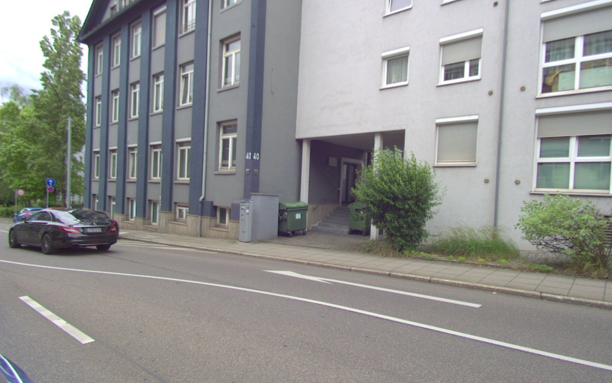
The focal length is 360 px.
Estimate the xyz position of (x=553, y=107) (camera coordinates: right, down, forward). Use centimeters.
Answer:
(706, -232, 1039)

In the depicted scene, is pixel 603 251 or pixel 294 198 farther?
pixel 294 198

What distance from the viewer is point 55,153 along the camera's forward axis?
3619cm

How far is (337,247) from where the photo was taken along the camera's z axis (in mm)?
12622

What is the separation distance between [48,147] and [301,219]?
31821 mm

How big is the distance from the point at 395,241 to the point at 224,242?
24.8 feet

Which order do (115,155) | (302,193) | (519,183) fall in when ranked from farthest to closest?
(115,155)
(302,193)
(519,183)

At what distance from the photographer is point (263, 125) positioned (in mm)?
15596

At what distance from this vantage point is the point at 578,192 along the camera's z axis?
9.97 metres

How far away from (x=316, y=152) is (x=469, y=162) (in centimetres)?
800

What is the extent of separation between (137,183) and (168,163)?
3950 millimetres

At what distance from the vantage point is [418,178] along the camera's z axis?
408 inches

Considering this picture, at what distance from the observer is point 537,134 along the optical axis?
10.8 metres

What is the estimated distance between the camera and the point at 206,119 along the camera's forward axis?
1737 cm

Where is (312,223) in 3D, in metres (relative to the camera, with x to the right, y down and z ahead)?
(0.34, 1.53, 17.97)

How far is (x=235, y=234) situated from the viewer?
50.7ft

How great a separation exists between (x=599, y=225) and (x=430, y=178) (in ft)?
12.8

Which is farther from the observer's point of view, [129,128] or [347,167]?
[129,128]

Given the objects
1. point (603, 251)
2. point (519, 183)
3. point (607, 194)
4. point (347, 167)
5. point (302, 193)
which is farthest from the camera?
point (347, 167)

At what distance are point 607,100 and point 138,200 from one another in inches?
856

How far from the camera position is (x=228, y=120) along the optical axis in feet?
53.6

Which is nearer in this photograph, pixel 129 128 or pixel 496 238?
pixel 496 238

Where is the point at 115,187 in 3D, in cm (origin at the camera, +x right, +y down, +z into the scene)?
(-1268, -24, 2424)
